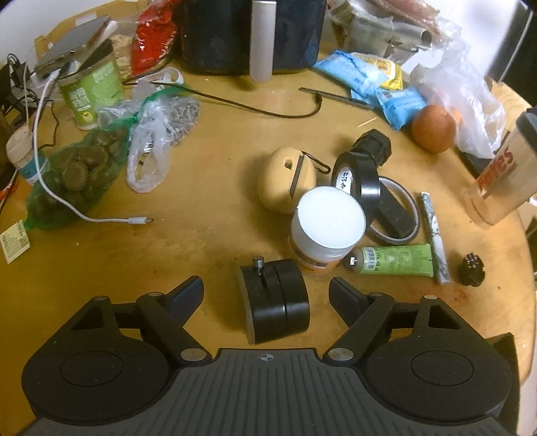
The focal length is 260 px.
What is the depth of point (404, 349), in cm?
6.3
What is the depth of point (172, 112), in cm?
26.4
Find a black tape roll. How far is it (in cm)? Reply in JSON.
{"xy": [361, 178], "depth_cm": 17.7}
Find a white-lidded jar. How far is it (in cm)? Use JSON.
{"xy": [327, 228], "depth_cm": 16.2}
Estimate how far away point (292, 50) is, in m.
0.298
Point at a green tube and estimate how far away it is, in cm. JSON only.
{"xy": [393, 265], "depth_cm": 19.9}
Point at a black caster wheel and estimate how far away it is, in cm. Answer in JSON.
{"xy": [275, 298], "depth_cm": 14.9}
